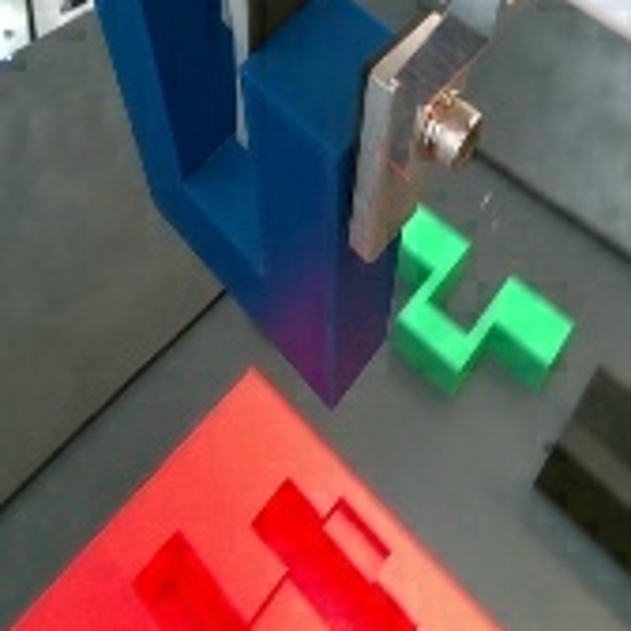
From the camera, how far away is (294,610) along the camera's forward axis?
354mm

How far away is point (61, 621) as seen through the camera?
0.330 metres

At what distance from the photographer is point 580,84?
0.605 metres

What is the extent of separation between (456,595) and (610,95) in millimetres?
428

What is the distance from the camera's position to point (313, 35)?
0.460 ft

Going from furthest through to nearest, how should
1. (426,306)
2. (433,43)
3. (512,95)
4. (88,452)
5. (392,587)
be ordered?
(512,95), (426,306), (88,452), (392,587), (433,43)

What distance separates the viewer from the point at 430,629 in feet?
1.136

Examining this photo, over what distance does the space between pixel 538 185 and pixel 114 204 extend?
42.6 centimetres

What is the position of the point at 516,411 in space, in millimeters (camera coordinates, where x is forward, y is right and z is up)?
(490, 164, -58)

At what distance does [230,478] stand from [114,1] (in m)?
0.262

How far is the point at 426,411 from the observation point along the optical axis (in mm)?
484

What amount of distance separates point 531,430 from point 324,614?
20.9cm

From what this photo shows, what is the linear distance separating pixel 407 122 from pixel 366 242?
2.9cm

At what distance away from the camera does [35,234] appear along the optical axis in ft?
1.388

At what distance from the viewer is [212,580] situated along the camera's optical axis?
35.2 centimetres

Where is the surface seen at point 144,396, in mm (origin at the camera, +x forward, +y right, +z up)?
(471, -138, -49)

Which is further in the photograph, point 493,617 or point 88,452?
point 88,452

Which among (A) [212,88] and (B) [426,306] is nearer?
(A) [212,88]

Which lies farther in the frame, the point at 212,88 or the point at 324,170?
the point at 212,88

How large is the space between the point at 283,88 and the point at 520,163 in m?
0.550

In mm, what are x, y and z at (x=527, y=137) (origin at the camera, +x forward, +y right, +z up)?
(625, 223, 142)

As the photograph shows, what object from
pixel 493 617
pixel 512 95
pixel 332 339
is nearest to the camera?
pixel 332 339

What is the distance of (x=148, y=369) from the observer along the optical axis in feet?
1.585
